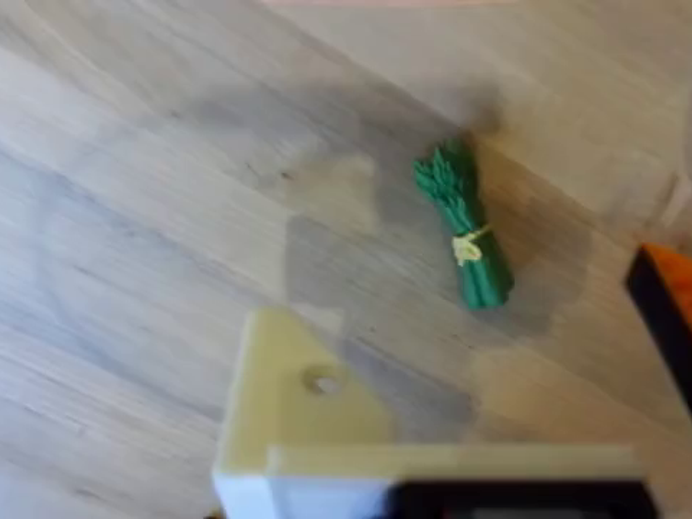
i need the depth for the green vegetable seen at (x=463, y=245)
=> About 27.9 cm.
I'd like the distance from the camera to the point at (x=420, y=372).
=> About 31.9 cm.
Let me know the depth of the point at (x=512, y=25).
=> About 30.1 cm.
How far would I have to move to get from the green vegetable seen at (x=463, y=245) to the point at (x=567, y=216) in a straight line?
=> About 8.1 cm.
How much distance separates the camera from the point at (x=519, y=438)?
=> About 32.4 cm.
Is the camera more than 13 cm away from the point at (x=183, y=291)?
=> Yes.
